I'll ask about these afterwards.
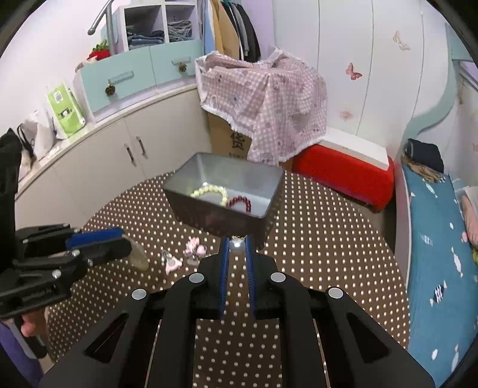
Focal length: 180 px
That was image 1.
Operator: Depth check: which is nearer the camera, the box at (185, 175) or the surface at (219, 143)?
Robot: the box at (185, 175)
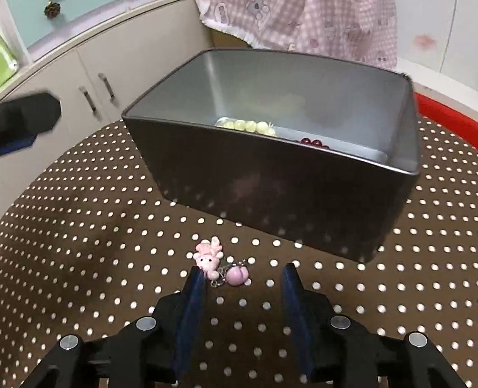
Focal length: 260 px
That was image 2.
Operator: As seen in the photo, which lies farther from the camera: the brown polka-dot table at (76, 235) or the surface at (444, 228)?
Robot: the brown polka-dot table at (76, 235)
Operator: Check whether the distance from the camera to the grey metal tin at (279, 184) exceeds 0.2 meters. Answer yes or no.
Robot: no
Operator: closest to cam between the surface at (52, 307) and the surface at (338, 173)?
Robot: the surface at (338, 173)
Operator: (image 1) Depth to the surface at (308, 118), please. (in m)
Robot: ~0.986 meters
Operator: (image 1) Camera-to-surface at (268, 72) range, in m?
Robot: ~0.662 meters
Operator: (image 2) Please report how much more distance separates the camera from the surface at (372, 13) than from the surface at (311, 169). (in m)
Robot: ~0.631 meters
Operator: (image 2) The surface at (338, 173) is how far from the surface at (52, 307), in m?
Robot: ~0.184 meters
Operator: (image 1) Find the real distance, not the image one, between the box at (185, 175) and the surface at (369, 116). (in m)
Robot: ~1.423 meters
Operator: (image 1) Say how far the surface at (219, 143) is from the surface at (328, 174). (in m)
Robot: ~0.777 meters
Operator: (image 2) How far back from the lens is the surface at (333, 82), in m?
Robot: ~0.152 meters
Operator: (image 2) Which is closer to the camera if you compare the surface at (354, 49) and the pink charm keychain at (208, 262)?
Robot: the pink charm keychain at (208, 262)
